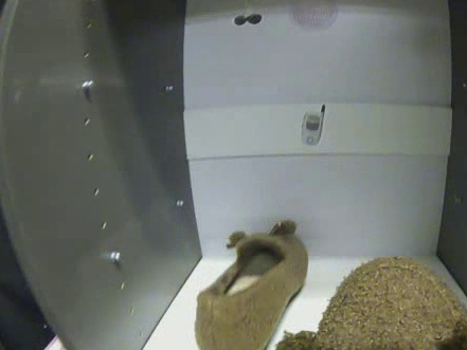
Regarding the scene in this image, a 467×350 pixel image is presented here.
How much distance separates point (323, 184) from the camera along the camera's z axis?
0.425 m

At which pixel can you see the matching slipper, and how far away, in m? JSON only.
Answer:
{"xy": [248, 299], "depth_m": 0.251}

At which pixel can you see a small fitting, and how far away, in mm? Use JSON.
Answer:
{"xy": [311, 127], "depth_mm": 410}

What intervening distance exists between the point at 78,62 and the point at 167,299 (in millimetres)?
290

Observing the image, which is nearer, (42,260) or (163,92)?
(42,260)

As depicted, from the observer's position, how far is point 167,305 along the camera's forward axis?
1.183ft

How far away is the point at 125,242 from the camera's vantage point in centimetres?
30.5

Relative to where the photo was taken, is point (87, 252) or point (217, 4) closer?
point (87, 252)

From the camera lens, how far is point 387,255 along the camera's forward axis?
0.426 meters

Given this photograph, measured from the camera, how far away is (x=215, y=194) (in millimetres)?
466

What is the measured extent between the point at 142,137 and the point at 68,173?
11.9cm

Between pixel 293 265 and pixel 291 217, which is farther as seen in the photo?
pixel 291 217

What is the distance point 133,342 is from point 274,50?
1.285ft

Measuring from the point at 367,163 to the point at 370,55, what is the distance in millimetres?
154

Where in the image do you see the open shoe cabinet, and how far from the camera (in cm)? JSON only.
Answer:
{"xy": [139, 167], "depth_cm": 34.2}

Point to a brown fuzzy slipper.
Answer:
[396,346]

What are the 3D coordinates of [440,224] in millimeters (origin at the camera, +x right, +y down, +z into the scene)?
(269, 68, 394)

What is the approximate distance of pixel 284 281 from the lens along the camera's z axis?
0.300m

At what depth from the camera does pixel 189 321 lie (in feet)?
1.037

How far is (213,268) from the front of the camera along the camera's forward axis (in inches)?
17.60

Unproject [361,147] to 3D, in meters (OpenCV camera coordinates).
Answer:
(0.151, -0.042, 0.399)
